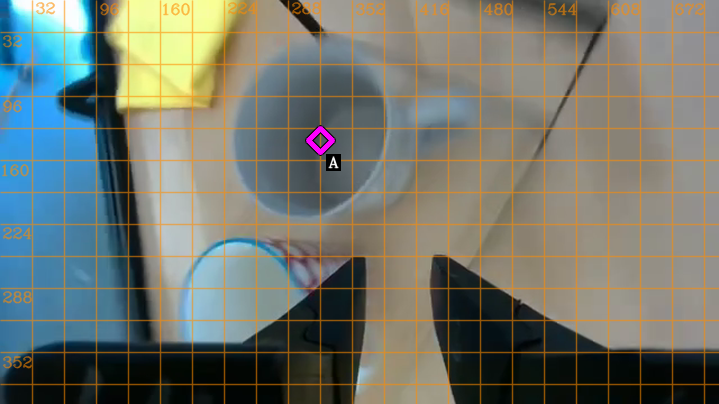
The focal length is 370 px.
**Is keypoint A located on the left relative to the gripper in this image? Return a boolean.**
true

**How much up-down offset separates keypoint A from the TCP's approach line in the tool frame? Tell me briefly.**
Roughly 0.5 cm up.

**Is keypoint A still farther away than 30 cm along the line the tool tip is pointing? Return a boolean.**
false

